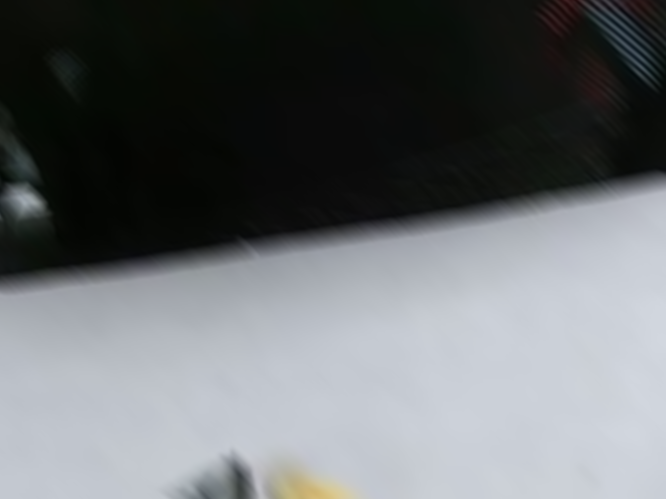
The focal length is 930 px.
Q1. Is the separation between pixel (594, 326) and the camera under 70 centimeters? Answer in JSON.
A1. {"estimate": true}

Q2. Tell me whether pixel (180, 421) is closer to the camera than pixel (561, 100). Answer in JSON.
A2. {"estimate": true}

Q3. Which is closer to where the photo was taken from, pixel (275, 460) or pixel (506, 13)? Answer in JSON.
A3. {"estimate": "pixel (275, 460)"}

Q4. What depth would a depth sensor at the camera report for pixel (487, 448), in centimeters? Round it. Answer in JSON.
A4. {"estimate_cm": 34}

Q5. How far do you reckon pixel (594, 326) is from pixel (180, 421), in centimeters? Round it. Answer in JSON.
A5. {"estimate_cm": 18}

